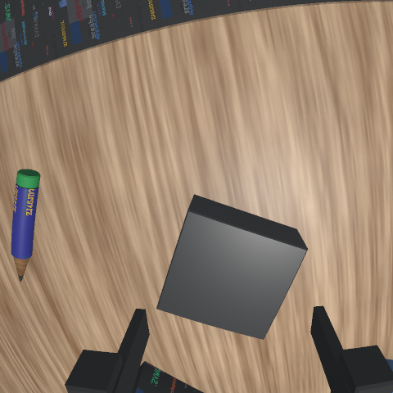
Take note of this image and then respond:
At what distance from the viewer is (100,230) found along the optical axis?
0.763 feet

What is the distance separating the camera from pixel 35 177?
0.215 meters

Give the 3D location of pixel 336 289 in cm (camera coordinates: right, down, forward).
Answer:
(10.4, 7.0, 22.8)

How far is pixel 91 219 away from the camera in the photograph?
23.1cm

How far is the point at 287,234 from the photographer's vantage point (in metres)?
0.200

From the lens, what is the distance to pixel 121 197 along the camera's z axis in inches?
8.85

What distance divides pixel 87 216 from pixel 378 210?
20.5 cm

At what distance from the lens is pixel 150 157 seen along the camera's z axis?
8.51 inches

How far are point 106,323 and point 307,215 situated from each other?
0.585ft

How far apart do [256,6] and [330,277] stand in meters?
0.772

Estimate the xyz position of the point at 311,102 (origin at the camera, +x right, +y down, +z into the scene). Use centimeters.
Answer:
(7.2, -6.0, 19.7)

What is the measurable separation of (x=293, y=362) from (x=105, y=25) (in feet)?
2.916

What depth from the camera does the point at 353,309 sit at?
0.231 meters

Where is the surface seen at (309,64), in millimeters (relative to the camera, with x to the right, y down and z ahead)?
(70, -84, 191)

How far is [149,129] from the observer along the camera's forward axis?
0.211 metres

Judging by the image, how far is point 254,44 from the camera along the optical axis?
0.192m
